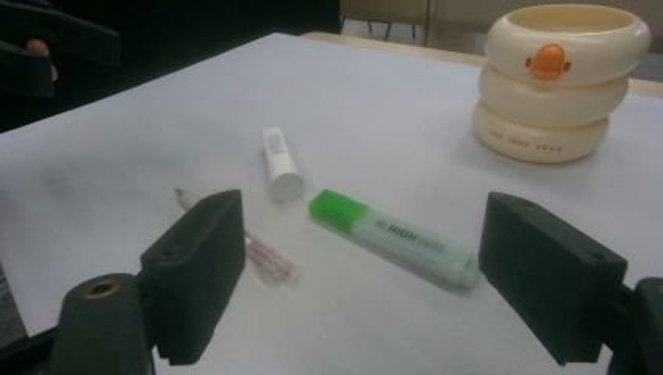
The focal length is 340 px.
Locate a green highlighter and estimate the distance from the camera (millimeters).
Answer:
(394, 236), 211 millimeters

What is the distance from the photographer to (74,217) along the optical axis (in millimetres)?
280

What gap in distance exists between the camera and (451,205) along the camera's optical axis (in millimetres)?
247

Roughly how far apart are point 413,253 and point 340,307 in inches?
2.09

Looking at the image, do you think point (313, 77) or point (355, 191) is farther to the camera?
point (313, 77)

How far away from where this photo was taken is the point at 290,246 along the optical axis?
23.3 centimetres

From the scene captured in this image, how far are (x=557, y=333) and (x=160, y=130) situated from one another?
16.11 inches

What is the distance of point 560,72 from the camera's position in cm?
22.0

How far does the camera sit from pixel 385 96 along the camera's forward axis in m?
0.395

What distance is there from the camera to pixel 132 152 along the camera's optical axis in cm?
35.3

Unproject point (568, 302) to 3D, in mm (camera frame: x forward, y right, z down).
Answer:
(68, 48, 23)

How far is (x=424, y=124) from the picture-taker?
339 mm

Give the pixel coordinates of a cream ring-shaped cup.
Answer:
(559, 80)

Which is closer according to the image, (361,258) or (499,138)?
(361,258)

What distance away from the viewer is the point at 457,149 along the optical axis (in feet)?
0.985

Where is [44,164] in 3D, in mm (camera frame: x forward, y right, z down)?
(351, -298, -25)

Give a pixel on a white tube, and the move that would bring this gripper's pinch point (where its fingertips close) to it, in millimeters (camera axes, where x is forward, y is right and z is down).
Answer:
(280, 164), offset (155, -48, -27)

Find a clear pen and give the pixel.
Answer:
(266, 258)

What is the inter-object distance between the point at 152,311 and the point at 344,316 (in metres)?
0.141

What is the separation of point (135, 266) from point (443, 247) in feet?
0.670

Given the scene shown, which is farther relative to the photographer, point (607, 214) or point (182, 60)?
point (182, 60)
